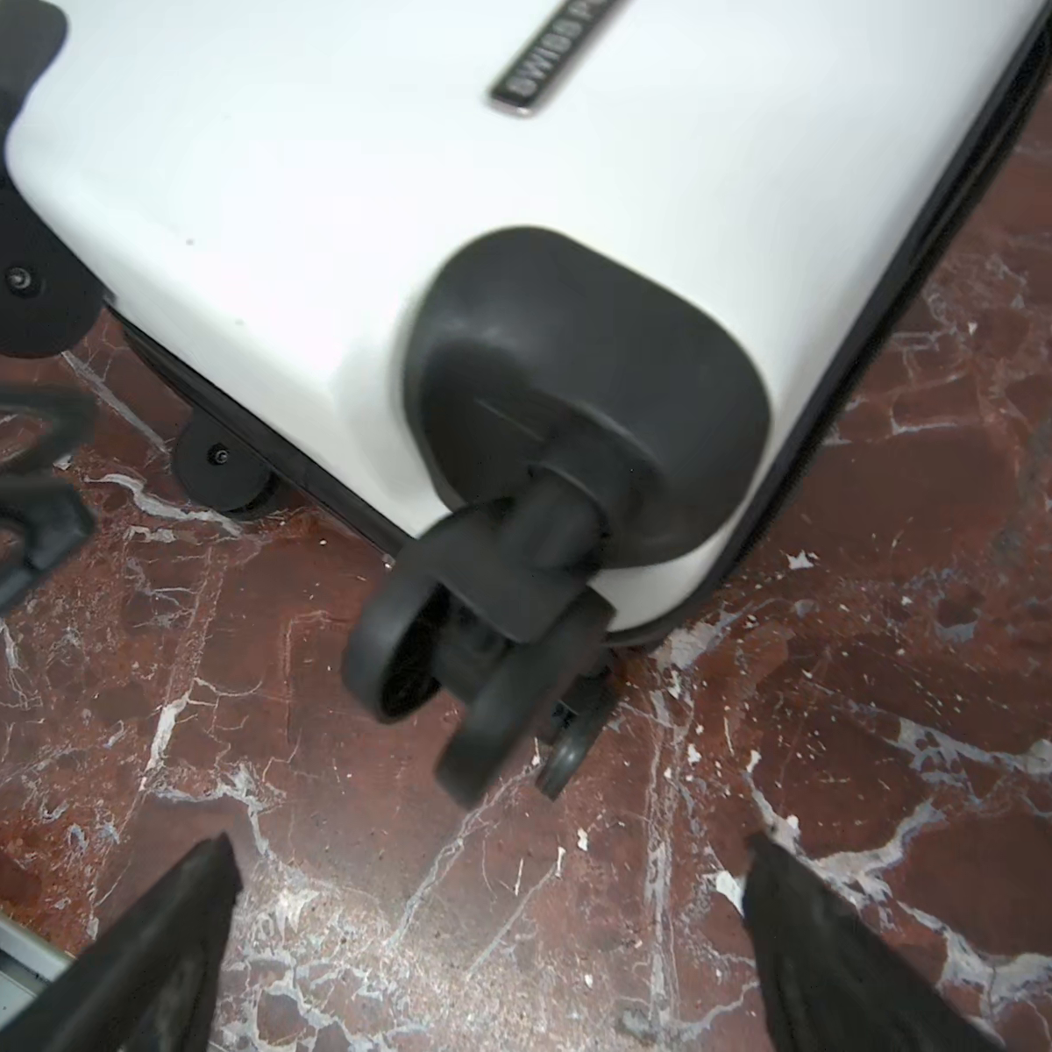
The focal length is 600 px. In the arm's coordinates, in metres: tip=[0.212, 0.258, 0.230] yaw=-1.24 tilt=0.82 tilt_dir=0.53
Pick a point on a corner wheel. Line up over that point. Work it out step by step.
Corner wheel: at (460, 656)
Spot straight below the gripper: (560, 790)
Error right in the picture ≈ -0.009 m
Error up in the picture ≈ 0.036 m
Picture right, in the arm's axes = (cos(yaw), sin(yaw)) = (cos(-1.24), sin(-1.24)) = (0.325, -0.946)
Picture up, in the arm's axes = (-sin(yaw), cos(yaw)) = (0.946, 0.325)
Move = error right · picture right + error up · picture up = -0.009 · (0.325, -0.946) + 0.036 · (0.946, 0.325) = (0.031, 0.020) m
Target = tip + move = (0.212, 0.258) + (0.031, 0.020) = (0.243, 0.278) m
Distance to move = √(0.031² + 0.020²) = 0.037 m
Lined up already (within 0.02 m)? 0.037 ≥ 0.02, so no
